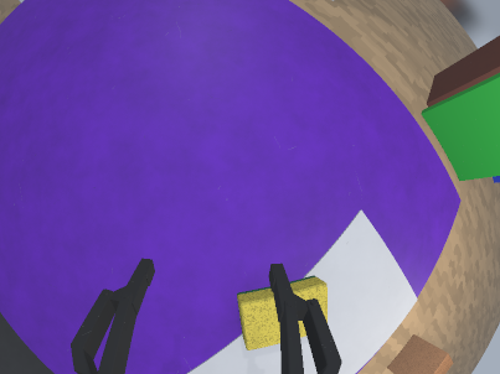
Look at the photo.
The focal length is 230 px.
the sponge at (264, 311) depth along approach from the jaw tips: 3.9 centimetres
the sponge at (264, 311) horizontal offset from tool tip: Right 5.9 centimetres
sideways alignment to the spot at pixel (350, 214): Right 19.2 centimetres
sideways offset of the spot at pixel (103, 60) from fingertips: Left 18.9 centimetres
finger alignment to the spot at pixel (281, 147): Right 8.2 centimetres, up 4.8 centimetres
